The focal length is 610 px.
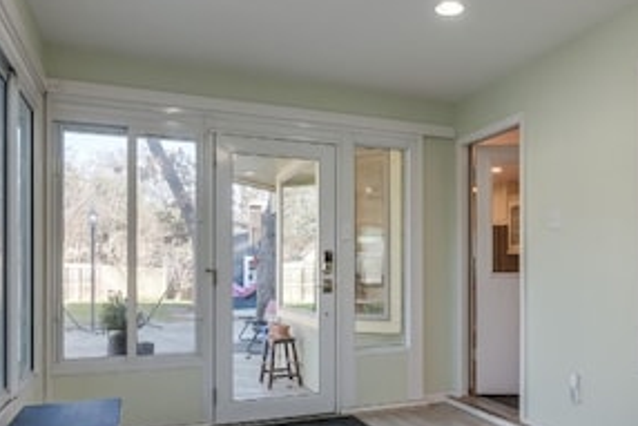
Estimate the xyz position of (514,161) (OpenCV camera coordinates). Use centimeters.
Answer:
(185, -47, 554)

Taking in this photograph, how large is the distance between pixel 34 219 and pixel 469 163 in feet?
10.9

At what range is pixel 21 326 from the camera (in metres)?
3.56

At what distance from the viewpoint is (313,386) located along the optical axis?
15.6 ft

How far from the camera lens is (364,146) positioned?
5073mm

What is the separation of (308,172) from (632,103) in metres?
2.46

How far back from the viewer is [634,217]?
3.21 metres

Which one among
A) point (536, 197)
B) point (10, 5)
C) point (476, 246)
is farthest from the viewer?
point (476, 246)

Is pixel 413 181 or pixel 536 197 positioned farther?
pixel 413 181

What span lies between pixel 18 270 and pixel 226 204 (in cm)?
149

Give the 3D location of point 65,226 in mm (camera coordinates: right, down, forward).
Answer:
(-1652, 114, 4326)

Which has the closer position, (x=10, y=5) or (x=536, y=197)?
(x=10, y=5)

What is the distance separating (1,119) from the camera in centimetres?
327

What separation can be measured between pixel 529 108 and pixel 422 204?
1.28 m

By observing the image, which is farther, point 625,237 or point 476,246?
point 476,246

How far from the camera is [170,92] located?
4544 mm

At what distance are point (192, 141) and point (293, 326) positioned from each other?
159 cm

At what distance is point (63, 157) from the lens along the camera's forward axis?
14.3 ft

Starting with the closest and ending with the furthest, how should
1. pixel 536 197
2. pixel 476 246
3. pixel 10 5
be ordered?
pixel 10 5, pixel 536 197, pixel 476 246

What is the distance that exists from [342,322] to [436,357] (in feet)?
3.09

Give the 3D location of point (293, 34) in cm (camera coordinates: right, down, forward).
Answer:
(-13, -111, 399)

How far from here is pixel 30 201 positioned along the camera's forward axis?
398cm

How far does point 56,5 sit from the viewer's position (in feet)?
12.3
